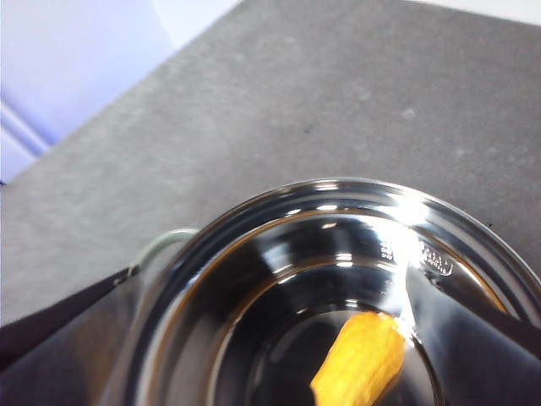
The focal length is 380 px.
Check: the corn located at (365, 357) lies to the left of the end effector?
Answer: No
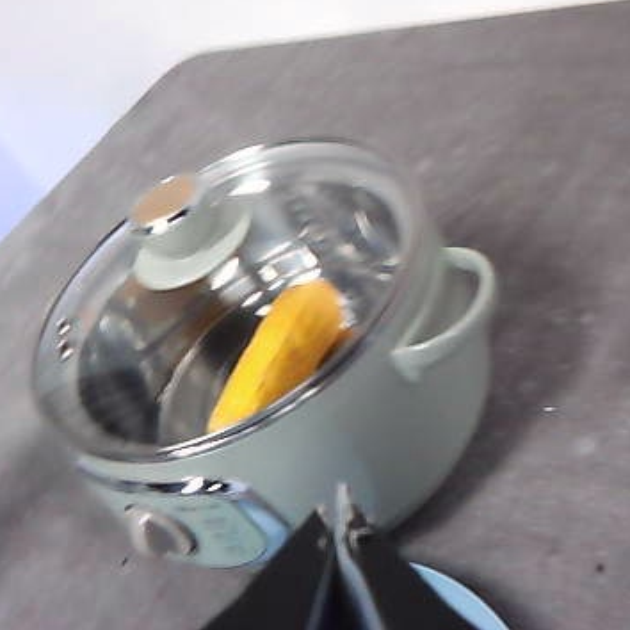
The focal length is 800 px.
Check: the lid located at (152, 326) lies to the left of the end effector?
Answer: Yes
